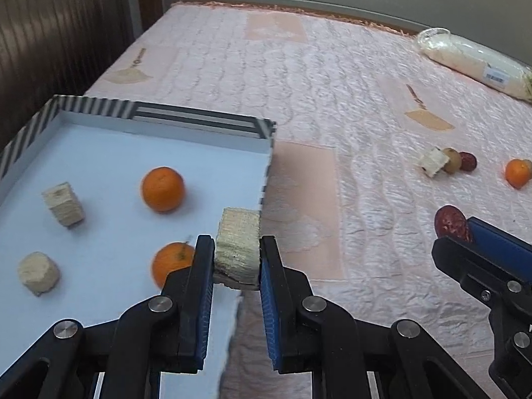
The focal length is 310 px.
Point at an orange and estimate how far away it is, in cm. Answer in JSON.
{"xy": [163, 185], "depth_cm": 21.0}
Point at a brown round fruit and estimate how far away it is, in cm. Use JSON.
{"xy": [468, 160], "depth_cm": 25.8}
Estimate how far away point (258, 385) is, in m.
0.144
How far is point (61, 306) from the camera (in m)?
0.167
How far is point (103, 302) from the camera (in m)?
0.173
